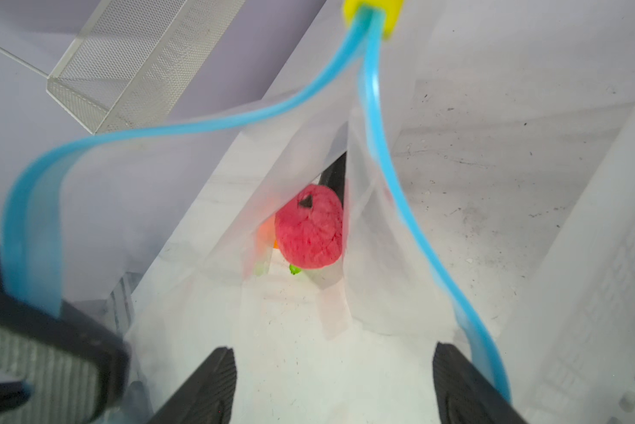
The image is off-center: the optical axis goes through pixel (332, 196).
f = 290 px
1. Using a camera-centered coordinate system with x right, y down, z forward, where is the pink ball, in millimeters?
[-20, 21, 250]
